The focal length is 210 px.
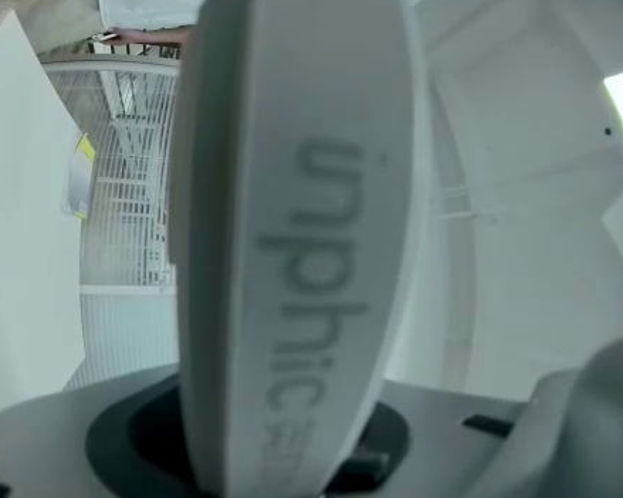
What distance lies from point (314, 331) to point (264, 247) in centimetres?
2.1

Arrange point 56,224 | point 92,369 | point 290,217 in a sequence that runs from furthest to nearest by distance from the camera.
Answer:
point 92,369
point 56,224
point 290,217

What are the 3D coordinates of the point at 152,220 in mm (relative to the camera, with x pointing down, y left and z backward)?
(-105, 539, -601)

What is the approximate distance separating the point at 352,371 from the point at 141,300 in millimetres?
794

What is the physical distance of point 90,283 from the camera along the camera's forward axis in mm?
470

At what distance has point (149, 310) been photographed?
582 millimetres

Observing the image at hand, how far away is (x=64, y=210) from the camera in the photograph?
32.9cm

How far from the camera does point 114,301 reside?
515 mm

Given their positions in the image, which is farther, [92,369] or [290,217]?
[92,369]

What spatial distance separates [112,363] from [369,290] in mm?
919

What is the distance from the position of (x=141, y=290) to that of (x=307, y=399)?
77.9 cm

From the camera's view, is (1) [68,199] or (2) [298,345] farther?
(1) [68,199]

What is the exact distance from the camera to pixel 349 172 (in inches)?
1.60

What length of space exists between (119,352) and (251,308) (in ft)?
2.863

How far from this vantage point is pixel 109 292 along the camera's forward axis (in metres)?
0.508

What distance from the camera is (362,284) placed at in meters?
0.046

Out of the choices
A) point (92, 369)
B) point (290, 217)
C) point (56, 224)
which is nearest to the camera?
point (290, 217)

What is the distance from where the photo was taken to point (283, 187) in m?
0.038

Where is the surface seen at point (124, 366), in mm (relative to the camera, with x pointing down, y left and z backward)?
(433, 642, -510)

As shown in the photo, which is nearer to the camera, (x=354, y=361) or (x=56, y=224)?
(x=354, y=361)

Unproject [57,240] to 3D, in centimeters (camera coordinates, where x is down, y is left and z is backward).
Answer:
(-2.9, 63.7, -30.6)

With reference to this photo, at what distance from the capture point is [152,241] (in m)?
0.598
